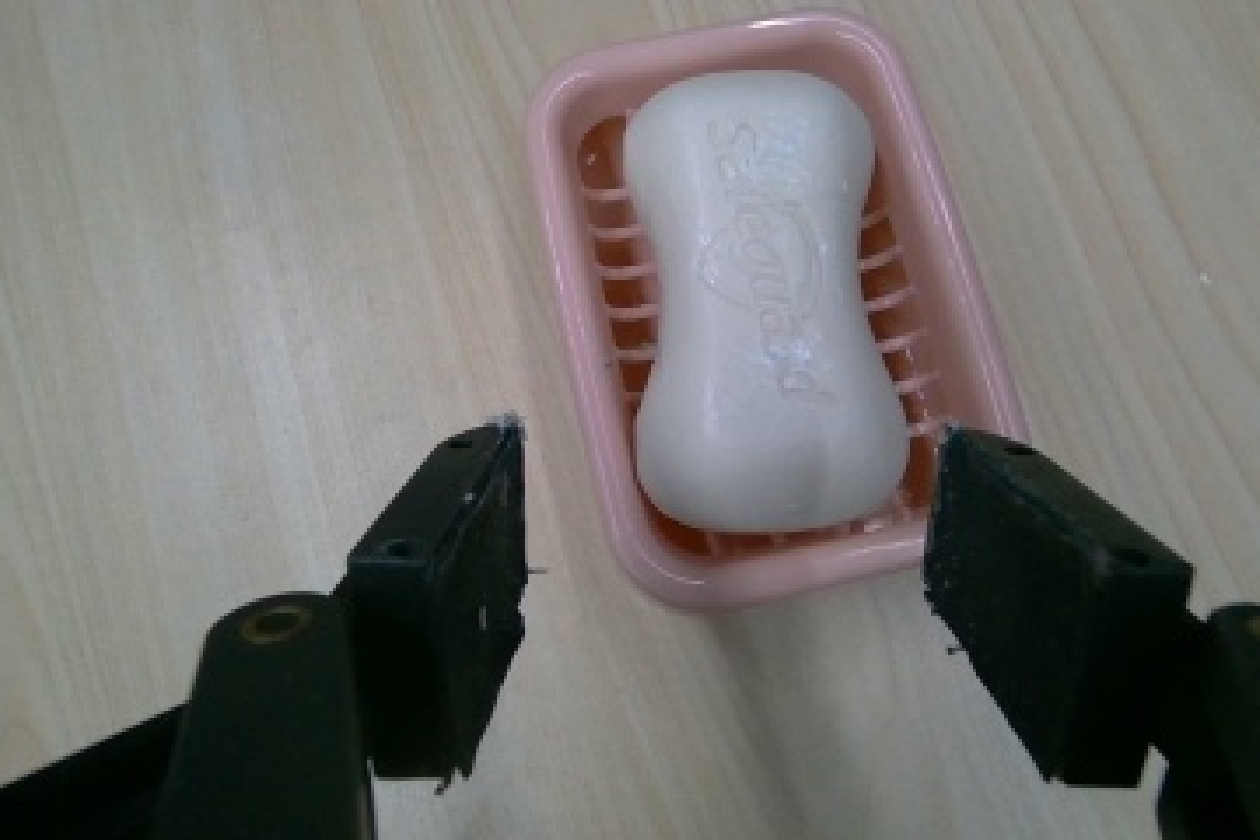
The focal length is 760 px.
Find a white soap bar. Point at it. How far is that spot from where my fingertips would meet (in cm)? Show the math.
Where the fingertips would meet: pixel (713, 463), depth ≈ 11.2 cm
White soap bar: pixel (771, 428), depth ≈ 13.4 cm
Forward = object depth - fingertip depth = 13.4 - 11.2 = 2.2 cm
Right of the fingertips ≈ 1.2 cm
Down from the fingertips ≈ -0.5 cm
Total distance = √(forward² + right² + down²) = √(2.2² + 1.2² + (-0.5)²) = 2.6 cm
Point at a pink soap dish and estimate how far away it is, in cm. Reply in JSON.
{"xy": [701, 568], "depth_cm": 14.4}
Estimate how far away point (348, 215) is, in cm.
19.4
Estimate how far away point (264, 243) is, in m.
0.19
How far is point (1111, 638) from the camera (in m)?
0.07
